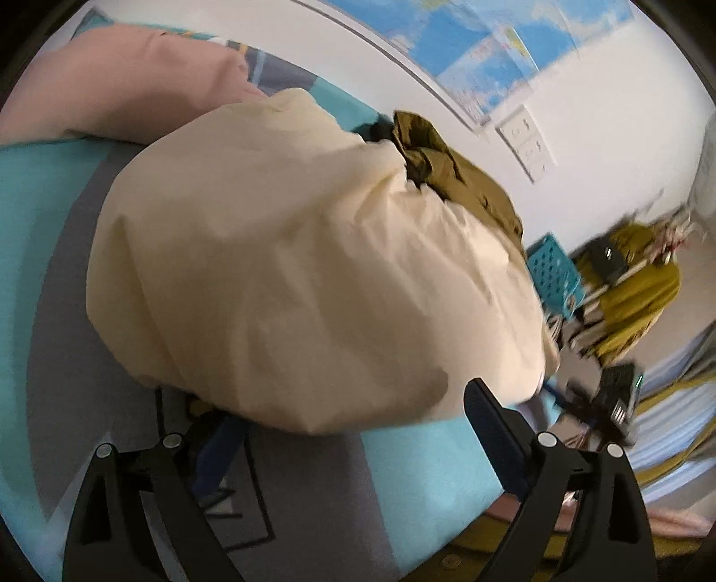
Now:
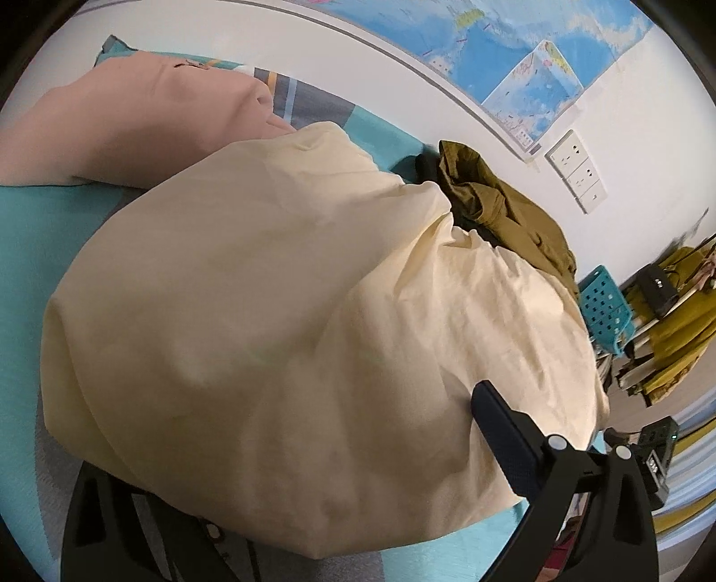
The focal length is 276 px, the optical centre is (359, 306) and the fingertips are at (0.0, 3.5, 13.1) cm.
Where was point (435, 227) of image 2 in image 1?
[390, 177]
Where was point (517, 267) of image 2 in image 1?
[464, 218]
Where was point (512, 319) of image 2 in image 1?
[460, 252]
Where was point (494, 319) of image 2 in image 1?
[443, 250]
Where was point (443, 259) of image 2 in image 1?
[396, 202]
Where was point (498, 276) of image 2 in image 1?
[446, 218]
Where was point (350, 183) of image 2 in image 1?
[318, 138]
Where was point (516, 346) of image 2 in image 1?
[461, 268]
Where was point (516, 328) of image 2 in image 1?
[464, 259]
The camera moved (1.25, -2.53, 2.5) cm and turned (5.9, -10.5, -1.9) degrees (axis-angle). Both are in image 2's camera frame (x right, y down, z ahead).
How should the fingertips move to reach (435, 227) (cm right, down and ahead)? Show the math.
In image 1: (390, 177)
Lens distortion: too large to triangulate
Depth by eye ≈ 16.7 cm
Right of the camera ≈ 4.9 cm
Down from the camera ≈ -5.1 cm
Offset = (right, down, depth) - fingertips = (4.9, -5.1, 16.7) - (0.0, 3.5, 13.1) = (4.9, -8.6, 3.6) cm
Would the fingertips close on that exact spot? no
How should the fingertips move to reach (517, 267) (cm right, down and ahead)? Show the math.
In image 1: (464, 218)
Lens distortion: too large to triangulate
Depth by eye ≈ 22.9 cm
Right of the camera ≈ 15.0 cm
Down from the camera ≈ -3.7 cm
Offset = (right, down, depth) - fingertips = (15.0, -3.7, 22.9) - (0.0, 3.5, 13.1) = (15.0, -7.2, 9.8) cm
Would the fingertips close on that exact spot? no
